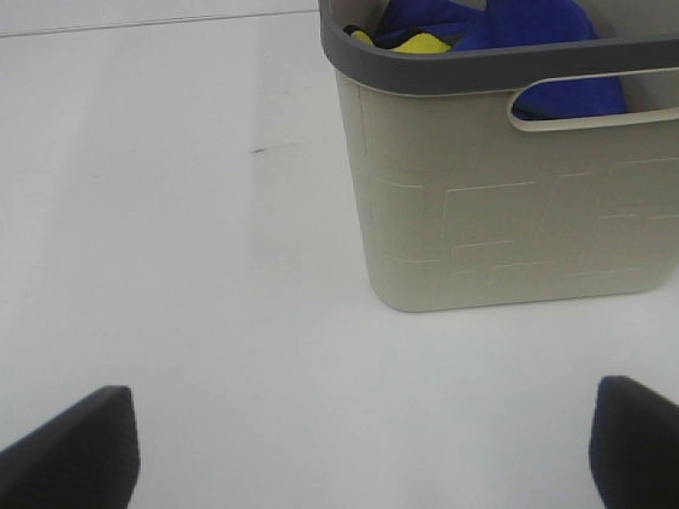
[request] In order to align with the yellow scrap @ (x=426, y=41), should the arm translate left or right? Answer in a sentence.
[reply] Relative to the gripper, the yellow scrap @ (x=426, y=41) is on the right.
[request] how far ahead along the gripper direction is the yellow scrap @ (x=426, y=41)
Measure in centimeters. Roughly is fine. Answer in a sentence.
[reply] In the pointing direction, the distance still to close between the jaws and the yellow scrap @ (x=426, y=41) is 44cm.
